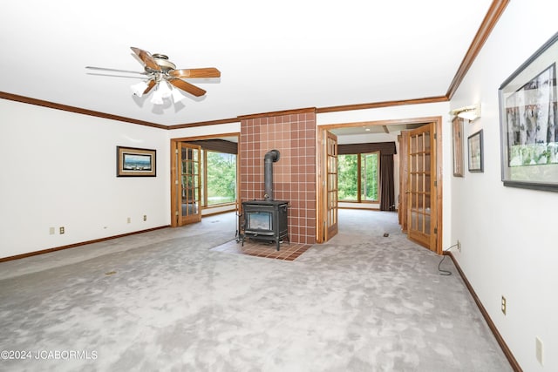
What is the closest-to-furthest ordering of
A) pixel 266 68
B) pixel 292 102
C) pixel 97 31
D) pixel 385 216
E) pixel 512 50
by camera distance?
pixel 512 50, pixel 97 31, pixel 266 68, pixel 292 102, pixel 385 216

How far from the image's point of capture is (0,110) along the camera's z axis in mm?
3742

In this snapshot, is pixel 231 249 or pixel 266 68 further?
pixel 231 249

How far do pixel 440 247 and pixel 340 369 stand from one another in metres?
3.05

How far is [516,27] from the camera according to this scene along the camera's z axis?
161cm

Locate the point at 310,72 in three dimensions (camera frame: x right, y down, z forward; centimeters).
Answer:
(36, -127, 308)

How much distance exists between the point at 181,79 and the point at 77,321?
2.25m

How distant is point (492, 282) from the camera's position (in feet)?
6.78

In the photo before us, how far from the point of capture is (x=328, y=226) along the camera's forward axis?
16.3 feet

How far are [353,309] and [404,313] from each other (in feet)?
1.34

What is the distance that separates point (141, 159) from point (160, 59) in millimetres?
4038

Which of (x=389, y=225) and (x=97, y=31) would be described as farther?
(x=389, y=225)

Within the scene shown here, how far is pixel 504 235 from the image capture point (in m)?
1.82

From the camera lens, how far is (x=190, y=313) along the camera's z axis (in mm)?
2344

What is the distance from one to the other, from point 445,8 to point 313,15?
902mm

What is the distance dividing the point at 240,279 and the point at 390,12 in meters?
2.84

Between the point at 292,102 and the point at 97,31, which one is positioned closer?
the point at 97,31

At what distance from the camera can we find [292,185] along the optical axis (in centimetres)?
484

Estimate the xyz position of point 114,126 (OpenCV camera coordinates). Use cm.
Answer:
(-310, -112, 520)

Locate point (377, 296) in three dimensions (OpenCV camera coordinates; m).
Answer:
(0.93, 1.05, 2.61)

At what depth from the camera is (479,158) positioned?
2.34 meters

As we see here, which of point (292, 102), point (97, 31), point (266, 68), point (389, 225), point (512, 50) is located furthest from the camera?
point (389, 225)

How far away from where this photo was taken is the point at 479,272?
239cm
